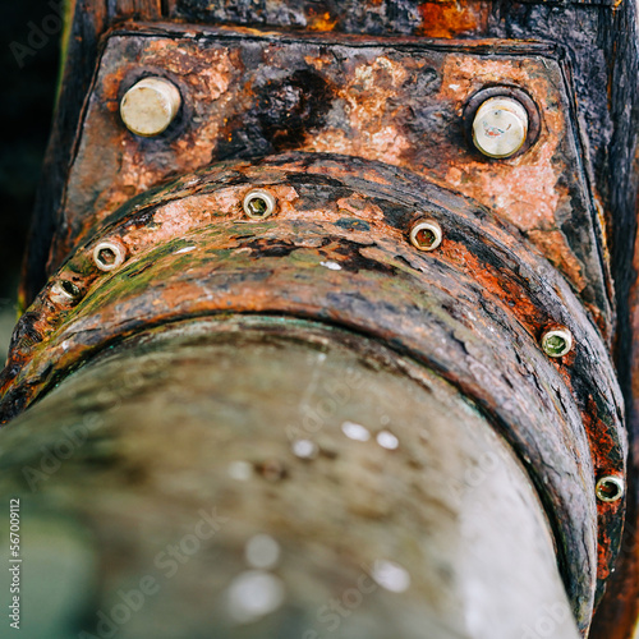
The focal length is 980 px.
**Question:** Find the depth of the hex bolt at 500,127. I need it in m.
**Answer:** 0.503 metres.

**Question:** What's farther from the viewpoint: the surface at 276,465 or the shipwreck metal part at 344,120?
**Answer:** The shipwreck metal part at 344,120.

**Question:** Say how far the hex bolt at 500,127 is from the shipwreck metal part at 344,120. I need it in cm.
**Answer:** 8.1 centimetres.

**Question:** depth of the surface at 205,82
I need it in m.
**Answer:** 0.519 metres.

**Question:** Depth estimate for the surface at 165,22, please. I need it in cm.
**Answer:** 53.0 centimetres.

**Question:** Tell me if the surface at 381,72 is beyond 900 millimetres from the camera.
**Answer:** No.

